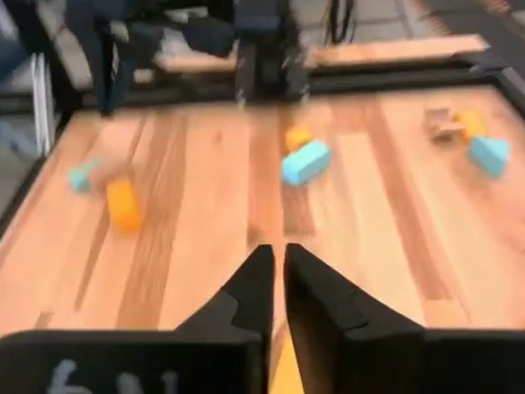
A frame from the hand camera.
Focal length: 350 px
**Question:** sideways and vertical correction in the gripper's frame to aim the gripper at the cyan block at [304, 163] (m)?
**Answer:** Right by 0.066 m and down by 0.061 m.

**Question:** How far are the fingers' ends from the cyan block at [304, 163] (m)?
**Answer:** About 0.364 m.

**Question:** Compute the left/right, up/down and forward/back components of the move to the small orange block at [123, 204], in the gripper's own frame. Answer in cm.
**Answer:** Left by 16.3 cm, down by 10.3 cm and forward by 31.3 cm.

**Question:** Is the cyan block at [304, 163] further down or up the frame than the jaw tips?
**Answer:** Up.

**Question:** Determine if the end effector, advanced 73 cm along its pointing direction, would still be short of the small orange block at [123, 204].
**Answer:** No.

